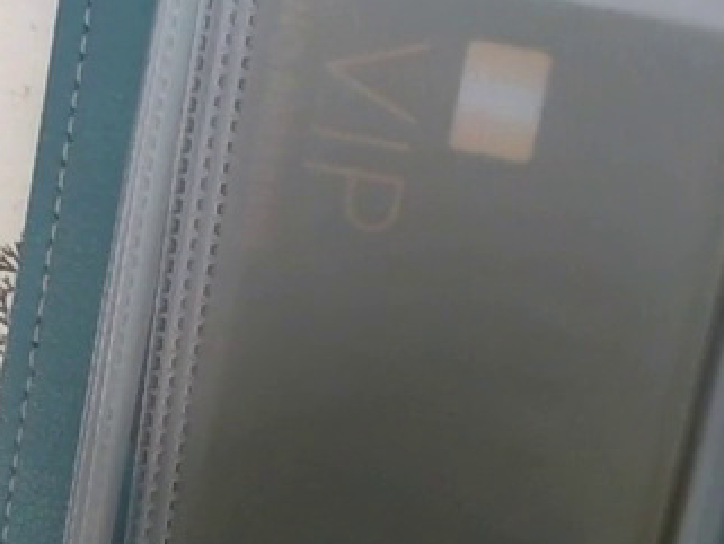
What's the range from the camera to the slate-blue bifold card holder near (x=57, y=348)? (in inches)
=> 3.9 inches.
Tell me how far into the scene the grey card near (x=465, y=391) sits, measured from the camera. (in inches)
=> 3.7 inches.
camera to the surface at (x=118, y=208) distance pls
(in inches)
=> 3.9 inches.
What's the z-distance of the surface at (x=718, y=118) from the camera? (in inches)
=> 3.6 inches.
